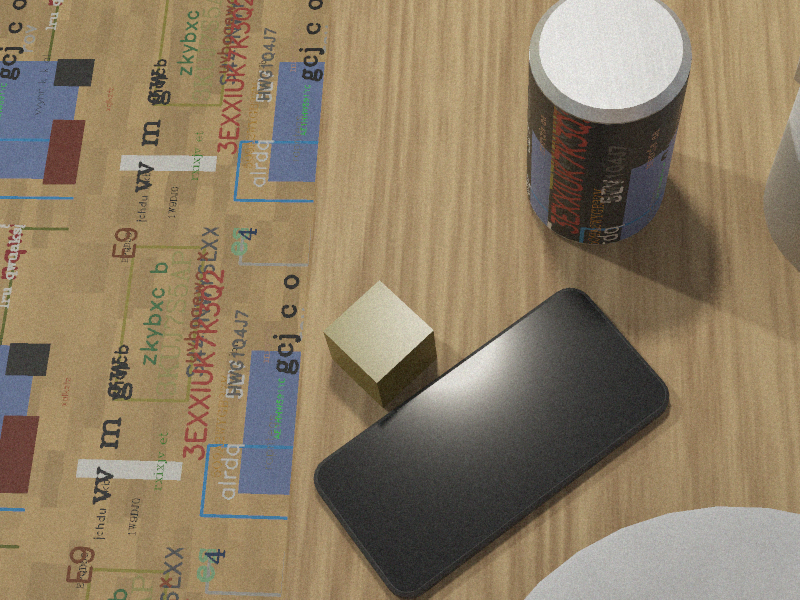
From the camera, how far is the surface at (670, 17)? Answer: 584 mm
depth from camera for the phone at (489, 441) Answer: 637 mm
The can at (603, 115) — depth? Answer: 570 mm
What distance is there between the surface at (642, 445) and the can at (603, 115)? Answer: 158 mm
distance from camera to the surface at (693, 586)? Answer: 603 mm
